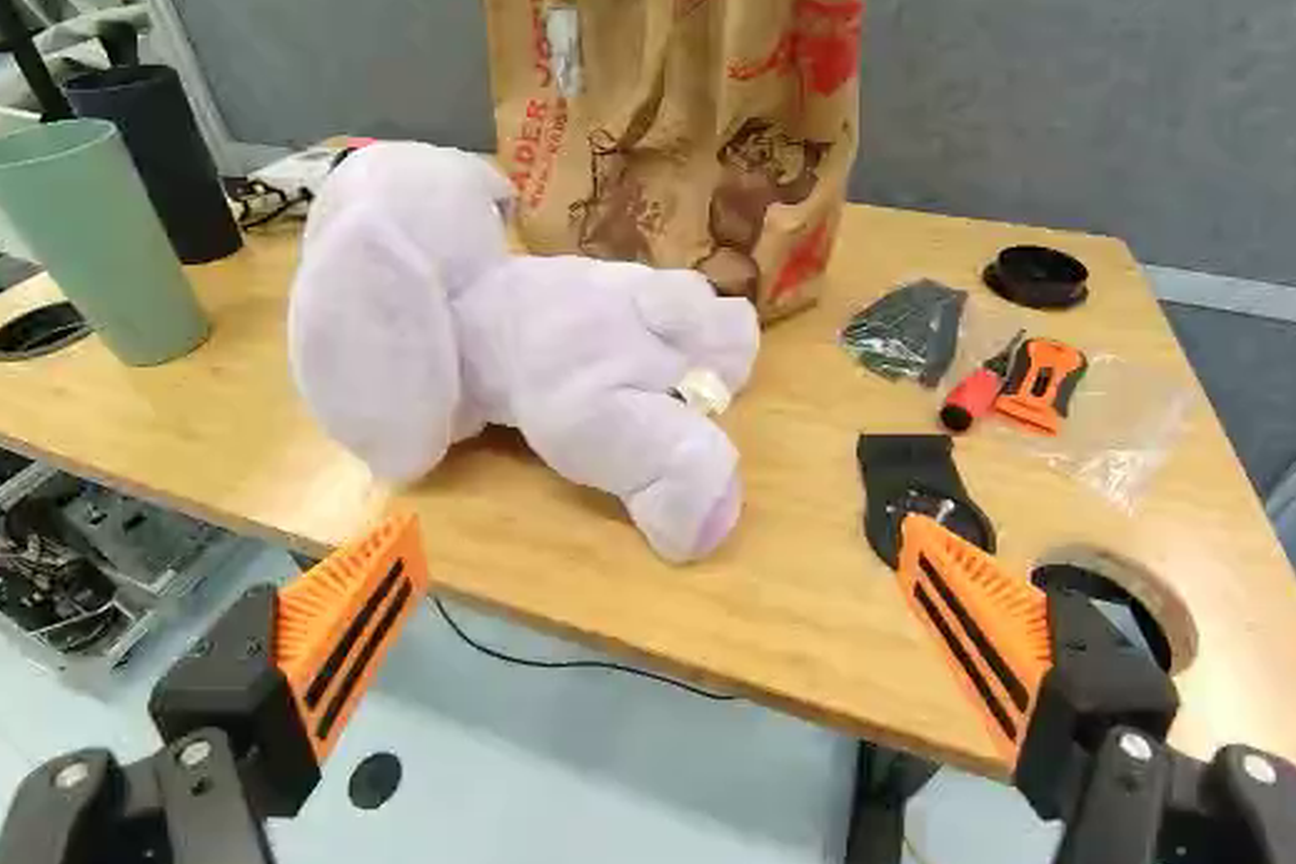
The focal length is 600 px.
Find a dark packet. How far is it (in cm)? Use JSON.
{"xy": [907, 333], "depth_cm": 49.5}
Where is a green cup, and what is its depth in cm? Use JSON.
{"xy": [91, 238], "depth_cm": 40.6}
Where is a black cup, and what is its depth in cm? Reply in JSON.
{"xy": [163, 168], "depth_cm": 53.3}
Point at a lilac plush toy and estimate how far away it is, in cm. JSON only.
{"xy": [545, 338], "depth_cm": 32.9}
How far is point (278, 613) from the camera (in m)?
0.131
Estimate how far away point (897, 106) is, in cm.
67.3
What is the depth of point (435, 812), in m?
0.872
